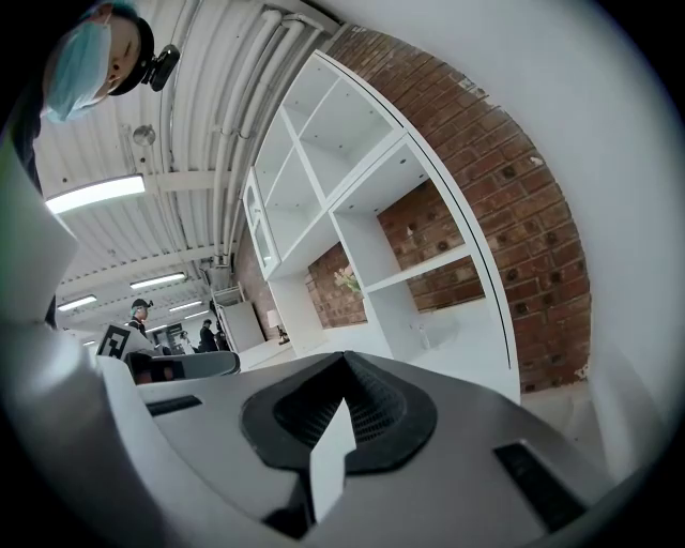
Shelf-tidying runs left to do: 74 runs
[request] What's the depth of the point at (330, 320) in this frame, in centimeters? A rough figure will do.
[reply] It's 114 cm away.
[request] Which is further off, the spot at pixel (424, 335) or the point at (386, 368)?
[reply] The spot at pixel (424, 335), by depth.
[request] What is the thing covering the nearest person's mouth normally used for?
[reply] Filtering breath and limiting the spread of germs
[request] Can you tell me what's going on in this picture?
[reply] A fisheye view from a gripper shows a tall set of shelves by a brick wall in a large room with pipes along the ceiling, with a masked person close by and other people in the background.
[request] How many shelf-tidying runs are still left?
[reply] 74 runs
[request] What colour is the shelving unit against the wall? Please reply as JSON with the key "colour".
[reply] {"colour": "white"}
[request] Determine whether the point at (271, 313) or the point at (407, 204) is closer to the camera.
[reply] Going with the point at (407, 204).
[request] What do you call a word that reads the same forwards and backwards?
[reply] A palindrome
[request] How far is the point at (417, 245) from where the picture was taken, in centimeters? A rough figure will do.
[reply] It's about 60 cm away.
